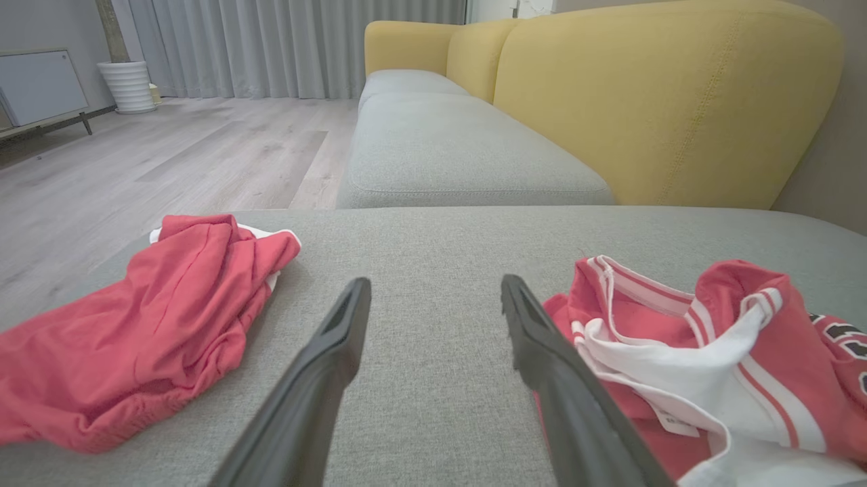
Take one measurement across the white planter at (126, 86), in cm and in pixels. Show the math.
Real size ~ 28.4 cm
Edge pixels: (110, 90), (148, 81)
Size in the image = sqrt((148 - 110)**2 + (90 - 81)**2) = 39 px
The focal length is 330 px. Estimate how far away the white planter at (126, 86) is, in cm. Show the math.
Distance = focal length * real size / size in the image = 330 * 28.4 / 39 = 240.3 cm
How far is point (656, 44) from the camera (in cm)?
62.6
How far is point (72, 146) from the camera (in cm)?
179.4
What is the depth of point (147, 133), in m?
2.054
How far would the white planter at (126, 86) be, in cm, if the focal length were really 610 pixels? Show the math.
Distance = focal length * real size / size in the image = 610 * 28.4 / 39 = 444.2 cm
